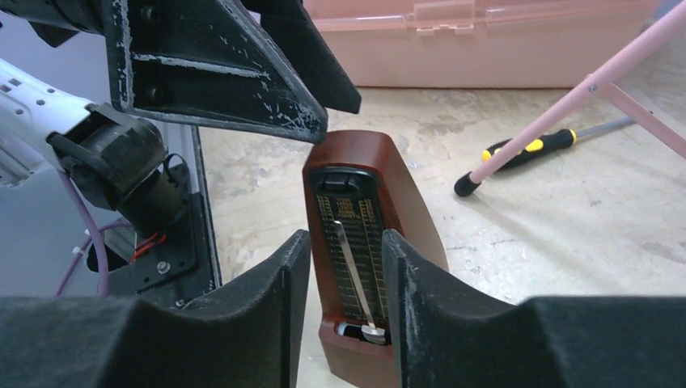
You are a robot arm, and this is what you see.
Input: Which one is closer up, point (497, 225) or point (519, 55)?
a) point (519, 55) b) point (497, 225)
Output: b
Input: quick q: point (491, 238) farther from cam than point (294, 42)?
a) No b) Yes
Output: b
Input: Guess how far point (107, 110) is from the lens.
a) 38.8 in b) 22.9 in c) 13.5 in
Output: c
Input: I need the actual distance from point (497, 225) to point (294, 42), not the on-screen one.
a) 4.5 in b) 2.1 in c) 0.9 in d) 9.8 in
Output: d
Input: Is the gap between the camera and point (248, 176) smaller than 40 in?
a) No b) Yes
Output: b
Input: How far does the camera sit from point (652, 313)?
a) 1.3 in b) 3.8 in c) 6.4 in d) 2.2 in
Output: a
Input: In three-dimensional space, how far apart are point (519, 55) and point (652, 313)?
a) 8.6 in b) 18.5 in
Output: b
